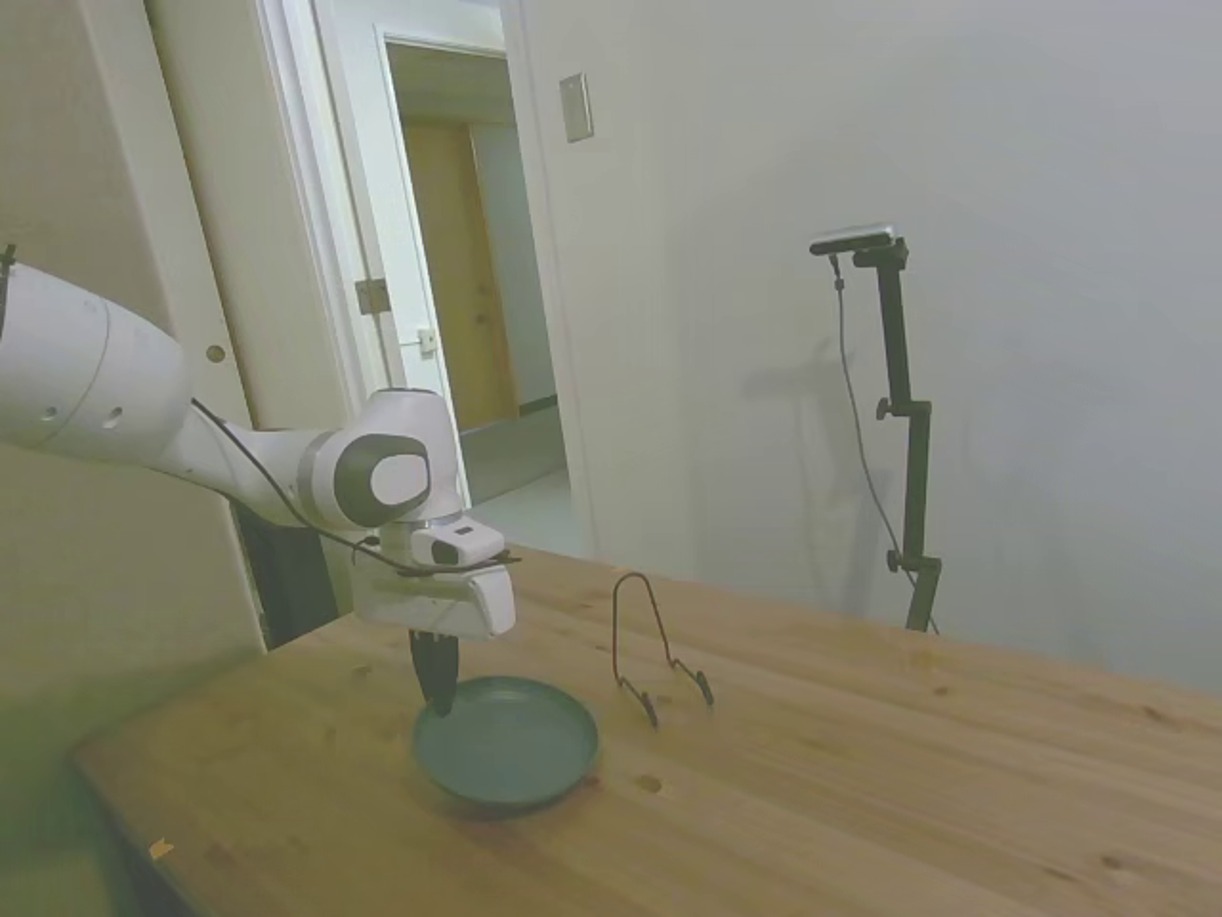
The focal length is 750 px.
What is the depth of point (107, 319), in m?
0.473
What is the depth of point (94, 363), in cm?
45.8
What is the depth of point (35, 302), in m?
0.435
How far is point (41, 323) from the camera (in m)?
0.435
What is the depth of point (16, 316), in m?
0.425
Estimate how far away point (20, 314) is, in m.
0.427
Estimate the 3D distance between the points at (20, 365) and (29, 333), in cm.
1.9
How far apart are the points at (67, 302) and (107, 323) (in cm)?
2.4
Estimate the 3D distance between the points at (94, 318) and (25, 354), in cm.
4.7
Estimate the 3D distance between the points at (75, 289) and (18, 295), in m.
0.041
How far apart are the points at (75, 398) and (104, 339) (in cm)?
4.0
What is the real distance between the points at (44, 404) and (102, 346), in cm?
4.6
